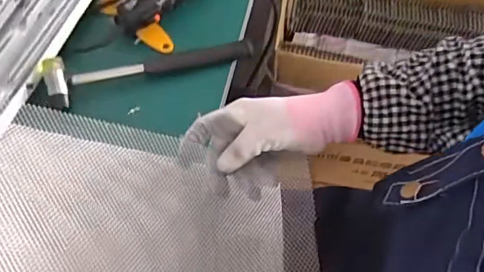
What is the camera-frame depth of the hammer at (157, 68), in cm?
55.6
